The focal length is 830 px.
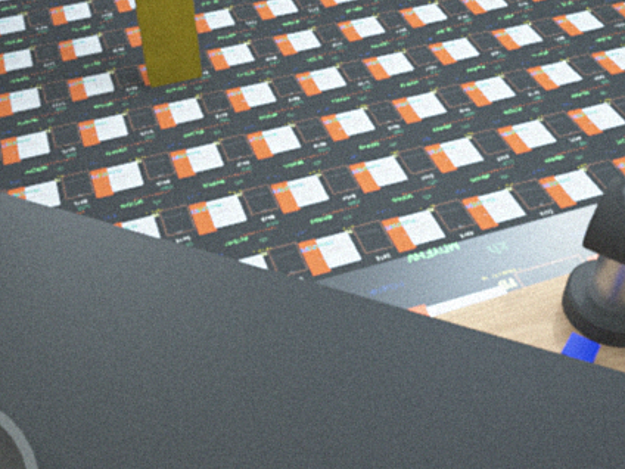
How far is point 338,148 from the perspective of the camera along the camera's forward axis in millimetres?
2424

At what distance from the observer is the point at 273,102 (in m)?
2.58

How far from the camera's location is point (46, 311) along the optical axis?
11.69 inches

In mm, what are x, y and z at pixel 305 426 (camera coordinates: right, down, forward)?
(-2, 61, 265)

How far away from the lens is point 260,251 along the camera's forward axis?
2.15m

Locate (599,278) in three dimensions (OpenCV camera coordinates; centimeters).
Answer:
(32.1, 4.8, 95.5)

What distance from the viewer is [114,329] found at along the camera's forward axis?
11.48 inches

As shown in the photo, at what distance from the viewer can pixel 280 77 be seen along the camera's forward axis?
266.5 centimetres

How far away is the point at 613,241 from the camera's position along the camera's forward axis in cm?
88.9

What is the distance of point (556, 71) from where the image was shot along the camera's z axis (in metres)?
2.67

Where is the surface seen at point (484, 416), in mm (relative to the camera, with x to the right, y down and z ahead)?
(54, 57, 268)

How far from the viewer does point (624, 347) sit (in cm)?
97.0
